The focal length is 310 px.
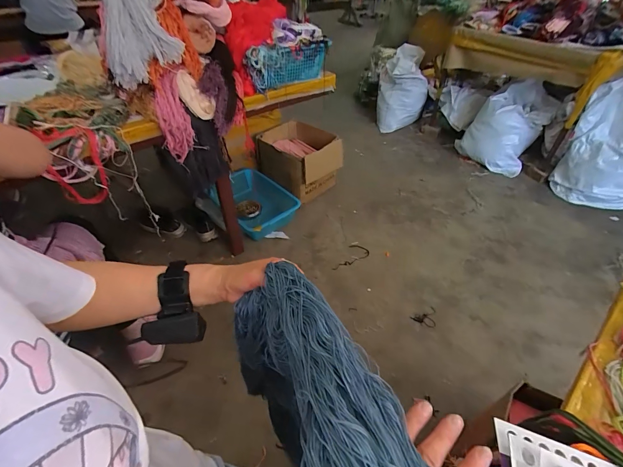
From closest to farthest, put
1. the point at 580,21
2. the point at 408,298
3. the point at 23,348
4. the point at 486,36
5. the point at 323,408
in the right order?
the point at 23,348 → the point at 323,408 → the point at 408,298 → the point at 580,21 → the point at 486,36

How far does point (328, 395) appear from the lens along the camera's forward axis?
24.3 centimetres

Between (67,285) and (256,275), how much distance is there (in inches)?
7.12

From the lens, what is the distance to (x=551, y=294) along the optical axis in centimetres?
124.9

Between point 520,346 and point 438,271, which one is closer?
point 520,346

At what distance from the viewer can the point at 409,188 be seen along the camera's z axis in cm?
176.2

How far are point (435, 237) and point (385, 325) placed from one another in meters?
0.552

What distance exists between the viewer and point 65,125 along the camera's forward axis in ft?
2.549

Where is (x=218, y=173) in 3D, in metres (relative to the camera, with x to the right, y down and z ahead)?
(-0.329, -0.211, 1.090)

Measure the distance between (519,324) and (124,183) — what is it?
182.3cm

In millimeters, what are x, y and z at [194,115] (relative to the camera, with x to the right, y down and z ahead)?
(-332, -336, 874)

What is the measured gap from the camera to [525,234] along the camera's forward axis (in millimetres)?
1495

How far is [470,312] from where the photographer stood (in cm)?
116.8

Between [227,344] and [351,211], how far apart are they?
0.895 meters

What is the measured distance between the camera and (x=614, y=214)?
62.63 inches

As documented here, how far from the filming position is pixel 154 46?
780 millimetres

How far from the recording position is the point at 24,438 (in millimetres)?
148

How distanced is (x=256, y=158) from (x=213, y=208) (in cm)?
36.3

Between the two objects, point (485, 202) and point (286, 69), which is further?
point (485, 202)

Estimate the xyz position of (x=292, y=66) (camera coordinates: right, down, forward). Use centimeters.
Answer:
(-6.2, -55.7, 102.9)

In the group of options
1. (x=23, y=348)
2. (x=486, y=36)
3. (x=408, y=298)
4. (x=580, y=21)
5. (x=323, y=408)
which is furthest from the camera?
(x=486, y=36)

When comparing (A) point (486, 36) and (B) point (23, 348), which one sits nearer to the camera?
(B) point (23, 348)

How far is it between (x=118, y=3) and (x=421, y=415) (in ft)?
3.366
